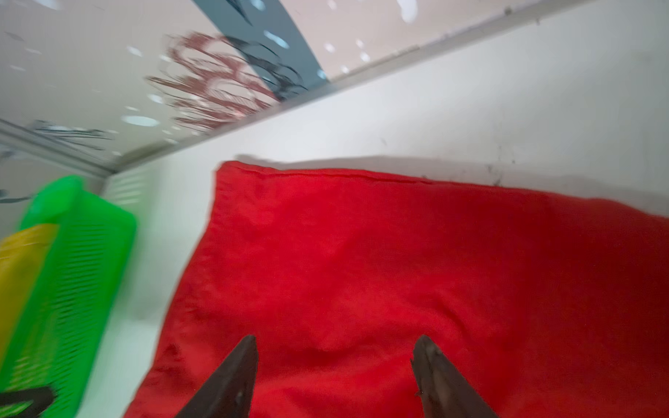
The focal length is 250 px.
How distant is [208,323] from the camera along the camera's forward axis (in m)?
0.269

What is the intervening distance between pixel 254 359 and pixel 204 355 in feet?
0.689

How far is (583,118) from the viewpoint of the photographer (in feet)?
0.530

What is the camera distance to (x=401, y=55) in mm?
278

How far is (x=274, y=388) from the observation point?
0.199m

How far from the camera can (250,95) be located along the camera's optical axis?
368 mm

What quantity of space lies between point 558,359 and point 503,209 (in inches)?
3.16

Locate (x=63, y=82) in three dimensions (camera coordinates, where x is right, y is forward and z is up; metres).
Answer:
(-0.421, 0.384, 0.184)

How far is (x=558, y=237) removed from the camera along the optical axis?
141mm

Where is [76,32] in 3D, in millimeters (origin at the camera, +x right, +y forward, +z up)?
(-320, 307, 205)

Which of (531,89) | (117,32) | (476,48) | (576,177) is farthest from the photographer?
(117,32)

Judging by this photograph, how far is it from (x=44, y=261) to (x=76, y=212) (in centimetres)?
6.7

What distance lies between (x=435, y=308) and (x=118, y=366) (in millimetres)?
439

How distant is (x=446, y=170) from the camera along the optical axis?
19.8 cm

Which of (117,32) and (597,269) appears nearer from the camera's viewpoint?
(597,269)

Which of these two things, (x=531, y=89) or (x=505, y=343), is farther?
(x=531, y=89)

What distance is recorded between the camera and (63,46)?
0.326m

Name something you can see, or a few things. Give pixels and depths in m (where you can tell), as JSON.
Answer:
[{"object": "green basket", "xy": [81, 257], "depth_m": 0.363}, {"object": "yellow shorts", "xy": [9, 276]}]
